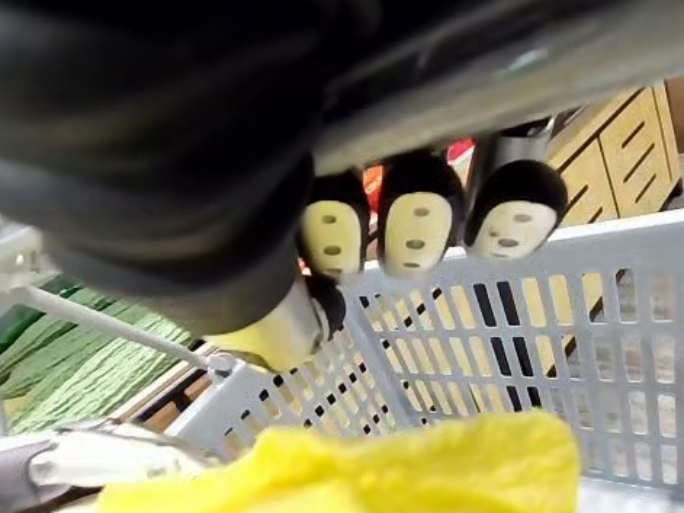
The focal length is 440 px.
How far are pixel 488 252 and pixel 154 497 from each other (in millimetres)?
104

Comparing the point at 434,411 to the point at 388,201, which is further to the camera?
the point at 434,411

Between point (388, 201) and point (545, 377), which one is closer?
point (388, 201)

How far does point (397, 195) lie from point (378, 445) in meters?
0.06

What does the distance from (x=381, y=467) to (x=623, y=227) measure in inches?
7.40

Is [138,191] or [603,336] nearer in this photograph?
[138,191]

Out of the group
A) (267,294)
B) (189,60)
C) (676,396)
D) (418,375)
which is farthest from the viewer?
(418,375)

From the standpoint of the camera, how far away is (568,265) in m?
0.25

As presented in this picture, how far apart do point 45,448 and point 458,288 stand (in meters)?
0.24

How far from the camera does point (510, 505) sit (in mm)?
101

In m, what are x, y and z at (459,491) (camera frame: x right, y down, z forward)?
(0.028, 0.056, 0.102)

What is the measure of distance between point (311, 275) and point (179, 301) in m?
0.04

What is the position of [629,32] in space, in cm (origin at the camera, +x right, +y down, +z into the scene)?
(3.2, -2.5, 5.2)

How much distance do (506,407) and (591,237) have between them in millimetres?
147

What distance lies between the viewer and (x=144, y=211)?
2.21 inches

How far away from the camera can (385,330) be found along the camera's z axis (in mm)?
343

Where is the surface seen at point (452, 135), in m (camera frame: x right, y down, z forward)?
(0.016, -0.018, 0.068)

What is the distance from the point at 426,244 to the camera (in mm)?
100

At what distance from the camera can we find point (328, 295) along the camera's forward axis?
11.2 centimetres

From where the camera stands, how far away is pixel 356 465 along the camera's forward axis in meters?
0.10

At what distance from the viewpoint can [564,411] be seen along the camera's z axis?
0.28 metres

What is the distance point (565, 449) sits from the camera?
4.32 inches

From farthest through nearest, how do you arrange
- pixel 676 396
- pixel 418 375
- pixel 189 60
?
1. pixel 418 375
2. pixel 676 396
3. pixel 189 60
